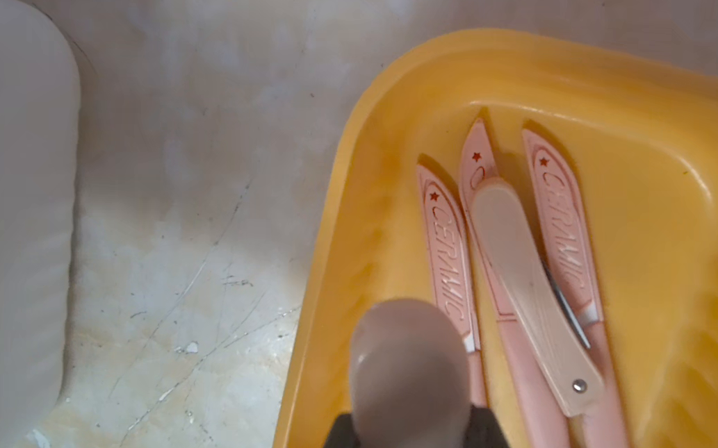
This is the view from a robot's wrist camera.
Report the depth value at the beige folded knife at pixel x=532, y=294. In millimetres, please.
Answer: The depth is 207 mm.
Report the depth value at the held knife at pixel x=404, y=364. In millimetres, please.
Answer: The depth is 89 mm.
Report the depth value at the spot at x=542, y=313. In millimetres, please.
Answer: The depth is 207 mm.
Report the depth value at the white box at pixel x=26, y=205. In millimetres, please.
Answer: The depth is 240 mm.
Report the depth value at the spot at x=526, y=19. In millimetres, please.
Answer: The depth is 196 mm.
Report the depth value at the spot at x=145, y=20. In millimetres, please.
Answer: The depth is 245 mm.
